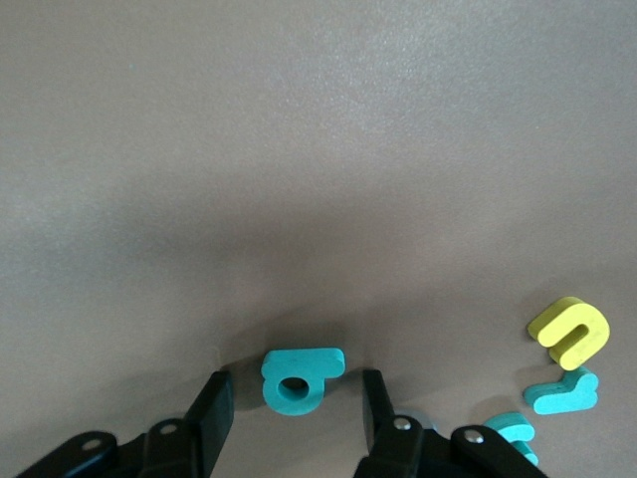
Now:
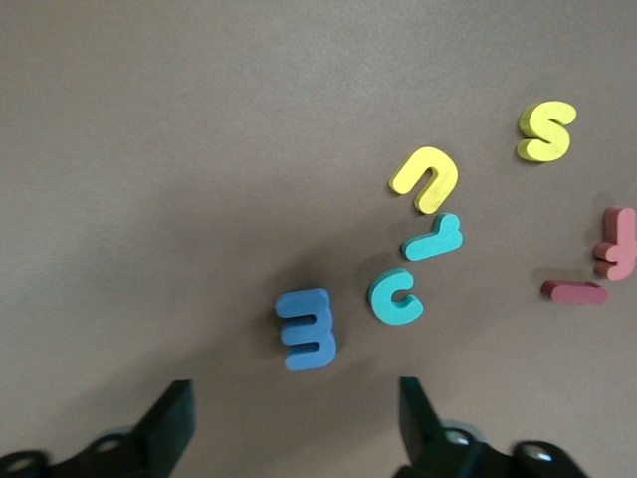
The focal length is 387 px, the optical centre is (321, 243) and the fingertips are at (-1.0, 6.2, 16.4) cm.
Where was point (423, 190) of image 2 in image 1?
[568, 345]
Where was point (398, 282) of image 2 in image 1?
[518, 432]
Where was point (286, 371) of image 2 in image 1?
out of view
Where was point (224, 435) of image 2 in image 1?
out of view
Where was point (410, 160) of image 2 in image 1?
[563, 314]
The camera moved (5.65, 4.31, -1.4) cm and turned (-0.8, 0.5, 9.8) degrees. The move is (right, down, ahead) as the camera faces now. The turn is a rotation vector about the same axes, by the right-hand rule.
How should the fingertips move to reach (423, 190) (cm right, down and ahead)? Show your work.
Same point in image 1: (568, 345)
Lens distortion: small
Corrected for the turn = (568, 345) rotated by (0.8, -0.5, -9.8) degrees = (576, 296)
Parallax in x = 576 − 423 = 153 px
Pixels from centre = 576 − 321 = 255 px
Depth = (focal length × move right − pixels from centre × move ahead) ÷ parallax = (387 × 5.65 − 255 × (-1.4)) ÷ 153 = (2186.55 − (-357)) ÷ 153 = 2543.55 ÷ 153 = 16.6 cm
Right of the camera = (x − centre x) × depth ÷ focal length = (423 − 321) × 16.6 ÷ 387 = 4.4 cm
Down from the camera = (y − centre y) × depth ÷ focal length = (190 − 243) × 16.6 ÷ 387 = -2.3 cm
Offset = (right, down, depth) − fingertips = (4.4, -2.3, 16.6) − (-1.0, 6.2, 16.4) = (5.4, -8.5, 0.2) cm
Would the fingertips close on that exact spot? no
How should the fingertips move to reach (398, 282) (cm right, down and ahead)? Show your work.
Same point in image 1: (518, 432)
Lens distortion: small
Corrected for the turn = (518, 432) rotated by (0.8, -0.5, -9.8) degrees = (541, 389)
Parallax in x = 541 − 398 = 143 px
Pixels from centre = 541 − 321 = 220 px
Depth = (focal length × move right − pixels from centre × move ahead) ÷ parallax = (387 × 5.65 − 220 × (-1.4)) ÷ 143 = (2186.55 − (-308)) ÷ 143 = 2494.55 ÷ 143 = 17.4 cm
Right of the camera = (x − centre x) × depth ÷ focal length = (398 − 321) × 17.4 ÷ 387 = 3.5 cm
Down from the camera = (y − centre y) × depth ÷ focal length = (282 − 243) × 17.4 ÷ 387 = 1.8 cm
Offset = (right, down, depth) − fingertips = (3.5, 1.8, 17.4) − (-1.0, 6.2, 16.4) = (4.5, -4.4, 1.0) cm
Would the fingertips close on that exact spot? no
